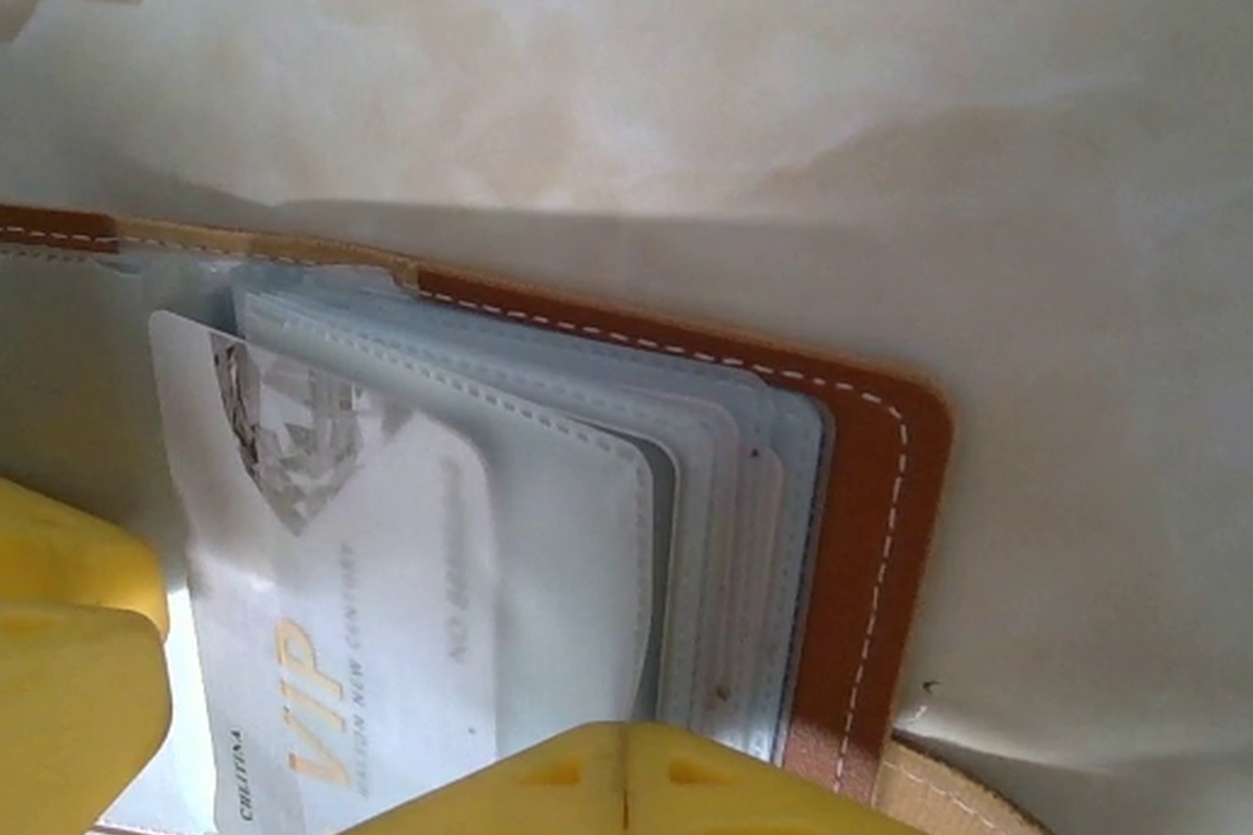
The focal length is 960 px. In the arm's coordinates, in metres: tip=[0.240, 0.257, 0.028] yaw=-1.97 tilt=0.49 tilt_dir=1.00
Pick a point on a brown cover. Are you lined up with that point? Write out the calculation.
Brown cover: pixel (868, 523)
Spot straight below the gripper: (707, 665)
Error right in the picture ≈ 0.018 m
Error up in the picture ≈ 0.025 m
Picture right, in the arm's axes = (cos(yaw), sin(yaw)) = (cos(-1.97), sin(-1.97)) = (-0.389, -0.921)
Picture up, in the arm's axes = (-sin(yaw), cos(yaw)) = (0.921, -0.389)
Move = error right × picture right + error up × picture up = 0.018 × (-0.389, -0.921) + 0.025 × (0.921, -0.389) = (0.016, -0.026) m
New position = tip + move = (0.240, 0.257) + (0.016, -0.026) = (0.256, 0.231) m
Length of the move = √(0.016² + (-0.026)²) = 0.031 m
Lined up (within 0.02 m)? 0.031 ≥ 0.02, so no
